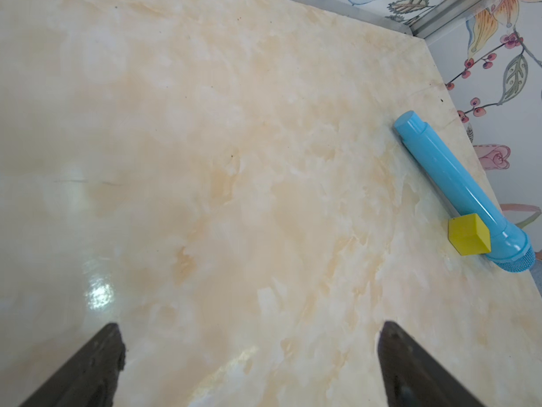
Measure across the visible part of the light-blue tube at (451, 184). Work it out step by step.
Physical span ≈ 23.5 cm
Endpoints: (395, 121), (527, 269)
Span in pixels = √((527 − 395)² + (269 − 121)²) = 198 px
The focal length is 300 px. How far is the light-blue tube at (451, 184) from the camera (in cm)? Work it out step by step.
Depth = focal length × physical span ÷ span in pixels = 300 × 23.5 ÷ 198 = 35.6 cm
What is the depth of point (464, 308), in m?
0.306
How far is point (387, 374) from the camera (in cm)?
9.1
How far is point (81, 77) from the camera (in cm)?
14.8
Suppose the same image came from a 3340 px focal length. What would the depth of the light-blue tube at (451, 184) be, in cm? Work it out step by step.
Depth = focal length × physical span ÷ span in pixels = 3340 × 23.5 ÷ 198 = 396.4 cm
